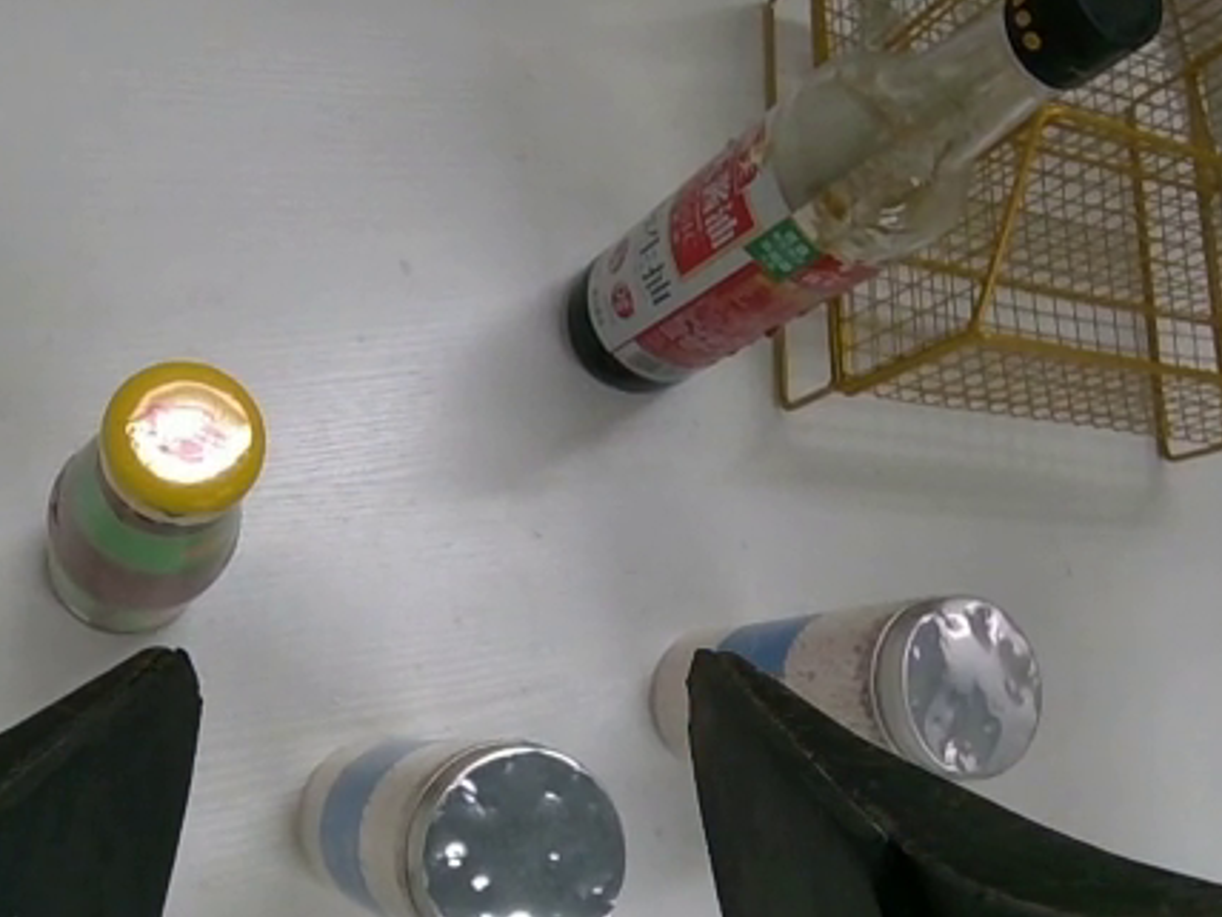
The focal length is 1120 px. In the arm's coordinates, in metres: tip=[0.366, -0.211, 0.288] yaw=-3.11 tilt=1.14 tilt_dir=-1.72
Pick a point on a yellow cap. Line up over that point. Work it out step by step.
Yellow cap: pixel (181, 427)
Going straight down, the gripper lands at: (196, 750)
Gap right in the picture ~ -0.028 m
Gap up in the picture ~ 0.058 m
Picture right, in the arm's axes = (cos(yaw), sin(yaw)) = (cos(-3.11), sin(-3.11)) = (-1.000, -0.032)
Picture up, in the arm's axes = (-sin(yaw), cos(yaw)) = (0.032, -1.000)
Move = gap right * picture right + gap up * picture up = -0.028 * (-1.000, -0.032) + 0.058 * (0.032, -1.000) = (0.030, -0.057) m
Goal = tip + move = (0.366, -0.211) + (0.030, -0.057) = (0.396, -0.268) m
Distance to move = sqrt(0.030**2 + (-0.057)**2) = 0.064 m
Lined up before the move (within 0.02 m)? 0.064 >= 0.02, so no
